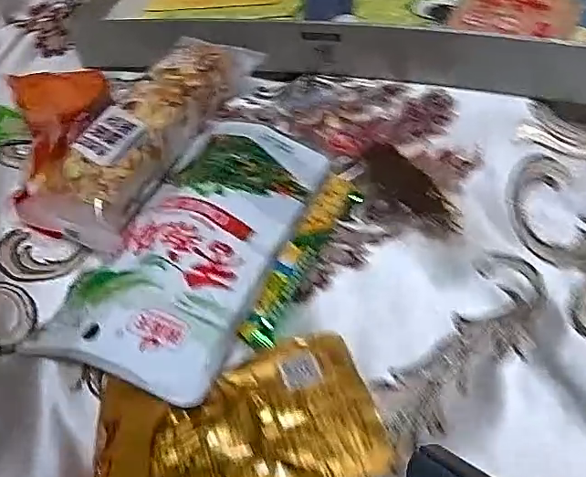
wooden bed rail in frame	No.
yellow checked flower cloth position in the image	Not in the image.
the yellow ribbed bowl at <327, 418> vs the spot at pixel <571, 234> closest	Not in the image.
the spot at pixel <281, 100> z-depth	37.7 centimeters.
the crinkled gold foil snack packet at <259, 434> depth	22.4 centimeters.
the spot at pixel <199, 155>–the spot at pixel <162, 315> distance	10.7 centimeters.
